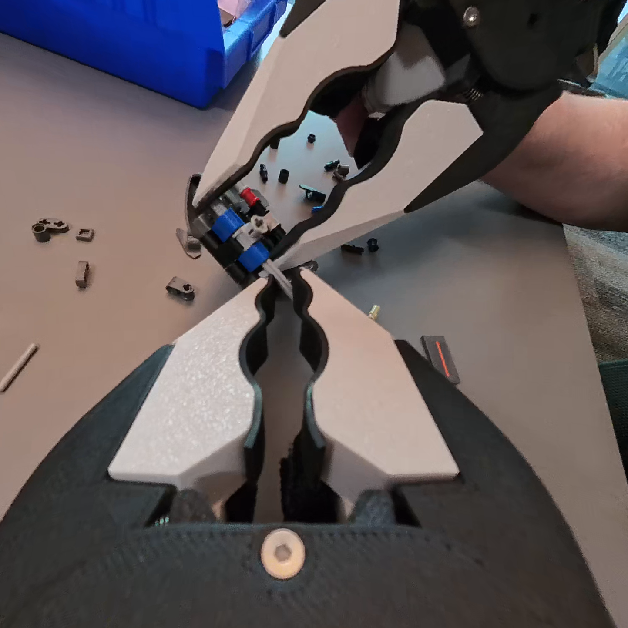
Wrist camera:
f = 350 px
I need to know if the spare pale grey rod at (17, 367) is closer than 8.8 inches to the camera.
yes
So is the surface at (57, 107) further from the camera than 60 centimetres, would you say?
no
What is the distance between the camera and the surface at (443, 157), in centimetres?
about 14.0 centimetres
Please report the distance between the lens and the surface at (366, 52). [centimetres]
about 12.3 centimetres
